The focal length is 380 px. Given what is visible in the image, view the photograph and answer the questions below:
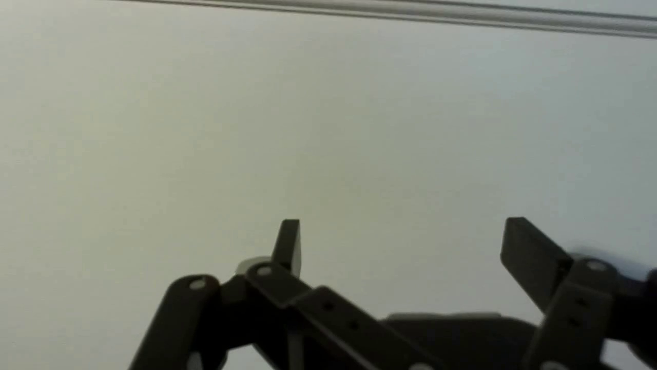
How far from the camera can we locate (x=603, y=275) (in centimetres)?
11.2

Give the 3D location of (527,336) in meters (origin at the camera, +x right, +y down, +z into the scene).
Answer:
(0.047, 0.036, 0.091)

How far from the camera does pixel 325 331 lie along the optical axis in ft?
0.275

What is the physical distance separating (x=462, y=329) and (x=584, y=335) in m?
0.025

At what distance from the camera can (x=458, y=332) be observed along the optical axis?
9.2cm

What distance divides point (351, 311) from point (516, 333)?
4.1cm

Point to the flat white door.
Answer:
[328,129]

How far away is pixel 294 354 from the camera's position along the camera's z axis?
0.099 m

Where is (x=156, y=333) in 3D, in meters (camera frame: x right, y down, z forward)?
(-0.042, 0.035, 0.091)

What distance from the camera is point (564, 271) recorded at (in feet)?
0.399

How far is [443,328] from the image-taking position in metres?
0.094

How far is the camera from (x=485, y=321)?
0.097m

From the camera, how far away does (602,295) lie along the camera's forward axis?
0.094m
